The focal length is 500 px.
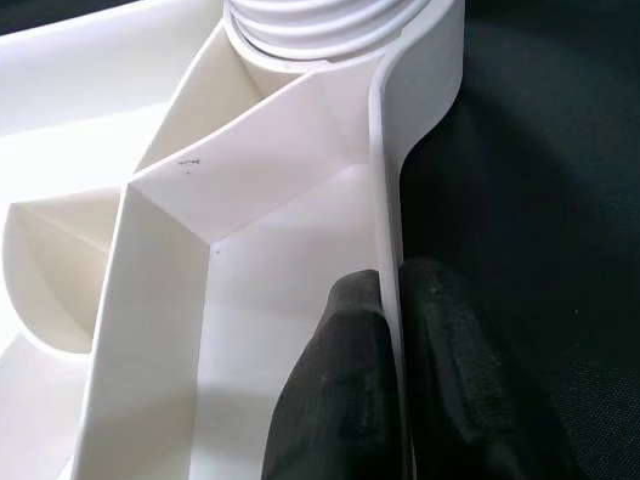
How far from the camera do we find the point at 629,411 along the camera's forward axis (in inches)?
3.78

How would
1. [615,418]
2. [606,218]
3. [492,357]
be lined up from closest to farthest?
[492,357], [615,418], [606,218]

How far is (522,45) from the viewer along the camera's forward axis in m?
0.15

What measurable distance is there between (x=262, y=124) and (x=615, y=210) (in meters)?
0.09

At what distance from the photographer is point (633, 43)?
134mm

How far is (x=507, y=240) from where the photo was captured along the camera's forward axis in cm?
12.2

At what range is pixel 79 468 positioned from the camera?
97 mm

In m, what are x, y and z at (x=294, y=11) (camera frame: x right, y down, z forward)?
(-0.006, -0.051, 0.113)

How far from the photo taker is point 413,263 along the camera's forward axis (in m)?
0.10

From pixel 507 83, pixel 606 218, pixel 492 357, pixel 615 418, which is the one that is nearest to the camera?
pixel 492 357

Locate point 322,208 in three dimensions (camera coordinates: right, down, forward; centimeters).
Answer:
(0.1, -0.9, 14.8)

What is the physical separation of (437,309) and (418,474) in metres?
0.02

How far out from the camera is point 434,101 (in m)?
0.14

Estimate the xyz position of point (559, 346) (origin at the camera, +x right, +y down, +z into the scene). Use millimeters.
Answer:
(54, 24, 106)

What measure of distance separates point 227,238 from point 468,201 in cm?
7.5

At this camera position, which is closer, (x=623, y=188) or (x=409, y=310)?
(x=409, y=310)

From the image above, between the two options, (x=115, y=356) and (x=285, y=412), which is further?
(x=115, y=356)

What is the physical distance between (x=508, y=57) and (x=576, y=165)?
42 millimetres

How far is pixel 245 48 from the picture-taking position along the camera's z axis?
0.13m

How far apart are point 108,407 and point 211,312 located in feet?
0.15

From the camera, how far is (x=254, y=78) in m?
0.14

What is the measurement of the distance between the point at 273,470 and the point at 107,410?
6.5 cm

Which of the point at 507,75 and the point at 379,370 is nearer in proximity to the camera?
the point at 379,370
